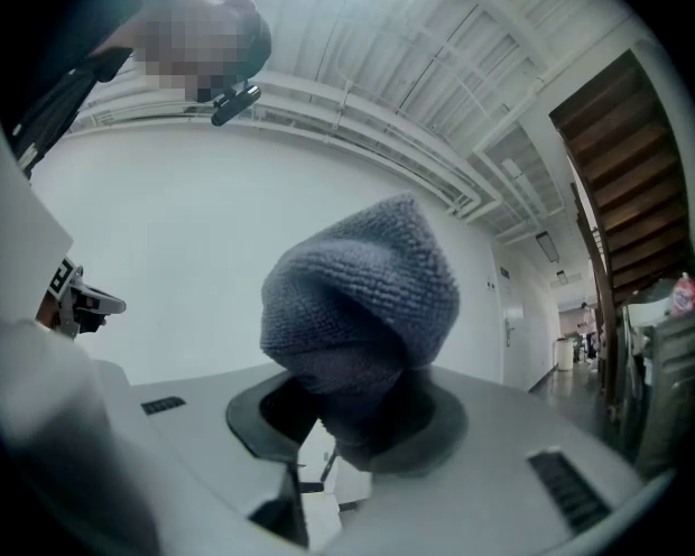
For this image, determine the depth of pixel x=390, y=129. I need it in centimeters. Tell me briefly.

I'd say 98.8 centimeters.

what depth is pixel x=212, y=266 at
I need it in centimeters. Tell me briefly.

Depth: 72.1 centimeters.

Which lies at a shorter distance from the camera: pixel x=442, y=135 or pixel x=212, y=275? Tell me briefly.

The closer one is pixel x=212, y=275.

Given pixel x=470, y=193 and pixel x=246, y=287, return the one closer to the camera. Tell me briefly.

Pixel x=246, y=287 is in front.

So how far away from us is pixel x=456, y=142 in this picture (centimeters)? Tell me briefly.

Approximately 112.2 centimeters.

What is the direct line distance between pixel x=456, y=142 and pixel x=442, y=135 (centimeters)? Tell me briefly.

It comes to 16.7 centimeters.

